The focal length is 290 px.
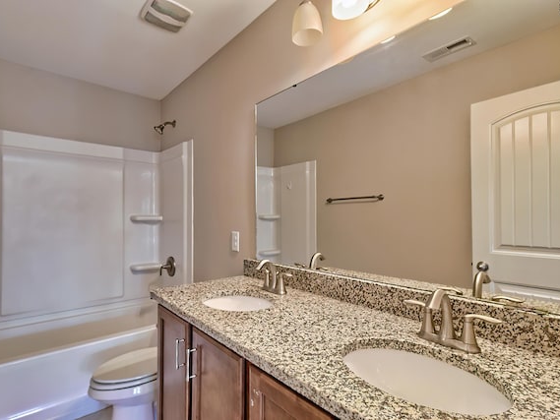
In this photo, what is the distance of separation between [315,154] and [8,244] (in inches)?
90.7

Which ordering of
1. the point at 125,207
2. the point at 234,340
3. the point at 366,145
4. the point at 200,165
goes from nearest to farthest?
the point at 234,340 < the point at 366,145 < the point at 200,165 < the point at 125,207

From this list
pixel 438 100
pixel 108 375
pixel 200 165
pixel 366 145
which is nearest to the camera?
pixel 438 100

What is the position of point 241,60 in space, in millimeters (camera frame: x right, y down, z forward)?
(-243, -943, 1823)

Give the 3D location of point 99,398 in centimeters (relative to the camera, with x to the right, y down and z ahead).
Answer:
(-92, 96, 146)

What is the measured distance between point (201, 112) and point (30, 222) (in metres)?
1.54

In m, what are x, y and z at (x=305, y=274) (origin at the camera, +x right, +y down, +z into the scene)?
(0.12, 0.31, 1.38)

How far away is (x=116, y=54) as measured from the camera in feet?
6.71

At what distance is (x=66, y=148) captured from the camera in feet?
7.50

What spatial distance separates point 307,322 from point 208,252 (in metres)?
1.28

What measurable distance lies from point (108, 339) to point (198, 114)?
1.72 metres

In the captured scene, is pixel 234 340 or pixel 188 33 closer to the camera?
pixel 234 340

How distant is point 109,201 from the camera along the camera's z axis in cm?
252

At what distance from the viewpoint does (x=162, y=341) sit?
129 centimetres

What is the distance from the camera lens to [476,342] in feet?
2.50

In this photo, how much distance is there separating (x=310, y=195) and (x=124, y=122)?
2.13 meters

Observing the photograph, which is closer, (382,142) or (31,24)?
(382,142)

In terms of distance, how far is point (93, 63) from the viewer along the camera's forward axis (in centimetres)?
215

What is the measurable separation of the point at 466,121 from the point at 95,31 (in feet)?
6.92

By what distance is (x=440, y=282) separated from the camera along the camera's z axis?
39.6 inches

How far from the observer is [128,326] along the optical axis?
96.9 inches

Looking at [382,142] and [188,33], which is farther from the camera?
[188,33]

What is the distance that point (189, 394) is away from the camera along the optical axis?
1.07 m
